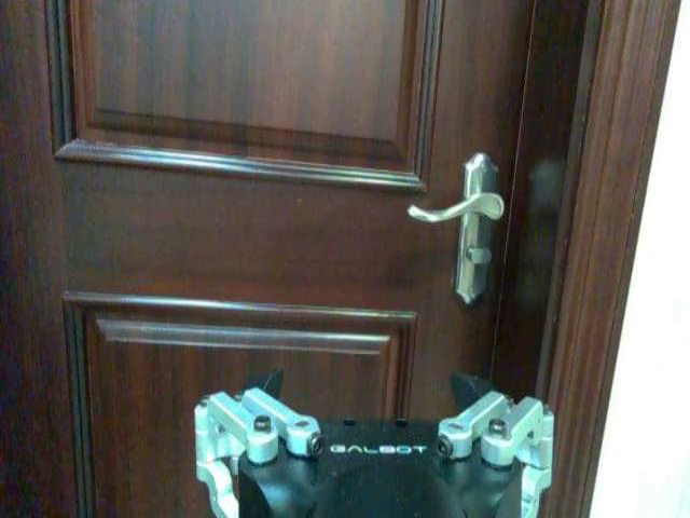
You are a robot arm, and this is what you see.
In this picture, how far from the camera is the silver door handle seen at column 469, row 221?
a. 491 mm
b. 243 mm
a.
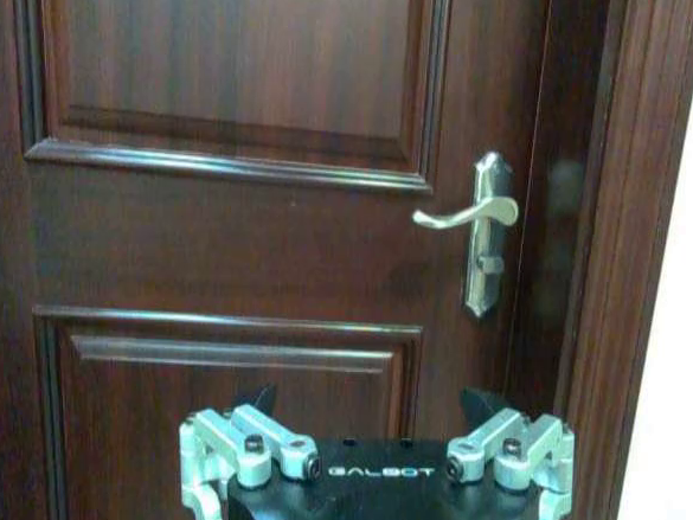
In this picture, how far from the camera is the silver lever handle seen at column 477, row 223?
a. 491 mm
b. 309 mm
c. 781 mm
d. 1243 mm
a.
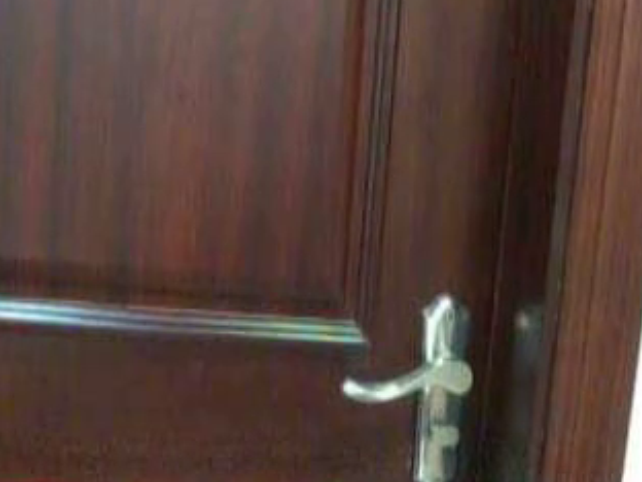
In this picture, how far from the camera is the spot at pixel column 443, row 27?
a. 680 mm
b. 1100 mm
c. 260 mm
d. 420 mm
a.
